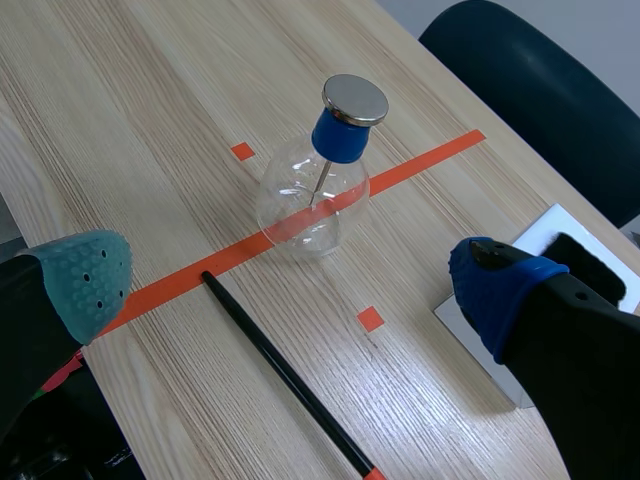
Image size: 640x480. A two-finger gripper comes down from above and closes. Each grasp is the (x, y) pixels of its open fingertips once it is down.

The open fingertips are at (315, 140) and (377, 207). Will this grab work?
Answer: No

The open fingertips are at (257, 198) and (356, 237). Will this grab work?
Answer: No

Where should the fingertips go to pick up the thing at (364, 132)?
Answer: [[311, 101], [370, 161]]

